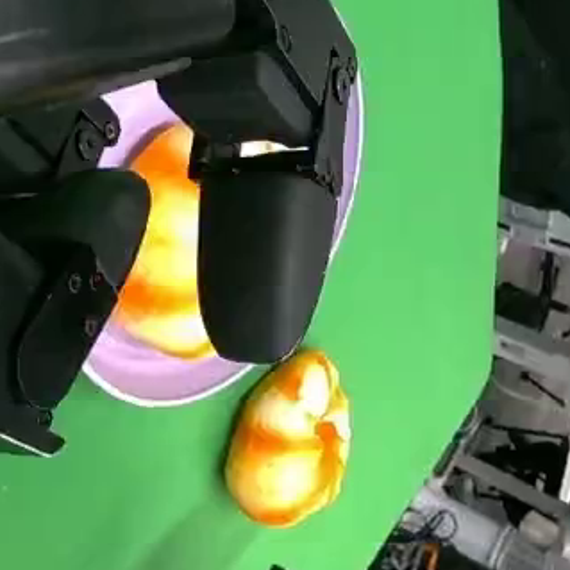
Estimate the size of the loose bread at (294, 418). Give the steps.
True size ≈ 10.5 cm
Opposite edges: (273, 527), (308, 350)
Apparent size = sqrt((308 - 273)^2 + (527 - 350)^2) = 180 px
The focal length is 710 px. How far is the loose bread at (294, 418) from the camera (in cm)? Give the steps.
Distance from the camera = focal length * true size / apparent size = 710 * 10.5 / 180 = 41.4 cm
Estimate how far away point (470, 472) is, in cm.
317.4
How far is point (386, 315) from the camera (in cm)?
53.9
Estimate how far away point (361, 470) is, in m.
0.59
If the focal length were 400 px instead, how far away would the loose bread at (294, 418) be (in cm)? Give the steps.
Distance from the camera = focal length * true size / apparent size = 400 * 10.5 / 180 = 23.3 cm
